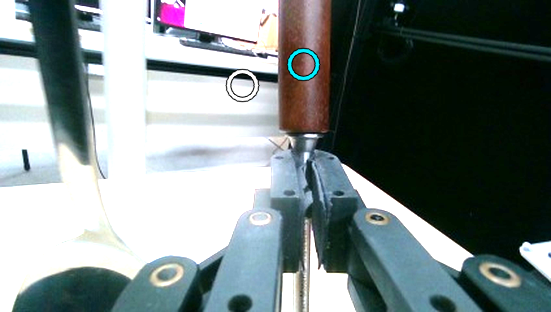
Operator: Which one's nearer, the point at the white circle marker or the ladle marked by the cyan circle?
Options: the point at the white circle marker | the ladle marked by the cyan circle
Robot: the ladle marked by the cyan circle
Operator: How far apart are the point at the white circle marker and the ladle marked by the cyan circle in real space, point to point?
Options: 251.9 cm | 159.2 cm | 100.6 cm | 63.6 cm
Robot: 159.2 cm
